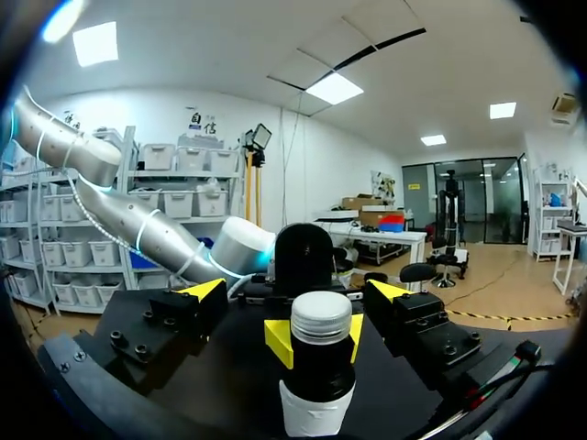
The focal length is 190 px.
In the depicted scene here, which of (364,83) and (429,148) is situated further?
(429,148)

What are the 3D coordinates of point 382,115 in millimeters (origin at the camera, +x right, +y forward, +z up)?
(1344, 2557, 1637)

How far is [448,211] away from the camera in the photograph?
6.816ft

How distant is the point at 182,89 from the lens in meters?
1.64

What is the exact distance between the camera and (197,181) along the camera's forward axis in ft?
5.32

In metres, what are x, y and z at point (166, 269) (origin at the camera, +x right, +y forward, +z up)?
(-0.263, 0.310, -0.102)

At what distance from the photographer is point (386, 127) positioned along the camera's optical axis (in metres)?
2.94

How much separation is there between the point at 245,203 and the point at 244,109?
135.2 cm

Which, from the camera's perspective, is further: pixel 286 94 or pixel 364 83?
pixel 286 94

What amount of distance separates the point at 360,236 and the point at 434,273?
0.88 meters

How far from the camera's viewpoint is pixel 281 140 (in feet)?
8.08

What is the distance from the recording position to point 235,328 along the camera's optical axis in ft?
1.18

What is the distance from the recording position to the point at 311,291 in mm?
198

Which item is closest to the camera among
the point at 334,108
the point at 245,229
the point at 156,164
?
the point at 245,229

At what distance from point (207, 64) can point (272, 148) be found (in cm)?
138.1

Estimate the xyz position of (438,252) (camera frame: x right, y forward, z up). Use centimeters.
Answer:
(205.7, 225.9, -49.7)

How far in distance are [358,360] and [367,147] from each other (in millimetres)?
3979

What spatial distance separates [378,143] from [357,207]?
1.82 m

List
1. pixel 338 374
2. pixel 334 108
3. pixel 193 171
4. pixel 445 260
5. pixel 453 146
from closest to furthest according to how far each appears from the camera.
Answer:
pixel 338 374 → pixel 193 171 → pixel 445 260 → pixel 334 108 → pixel 453 146

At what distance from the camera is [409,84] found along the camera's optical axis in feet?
5.42

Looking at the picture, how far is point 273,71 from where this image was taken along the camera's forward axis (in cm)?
166.7

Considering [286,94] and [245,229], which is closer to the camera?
[245,229]

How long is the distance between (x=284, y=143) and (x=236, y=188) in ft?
3.48
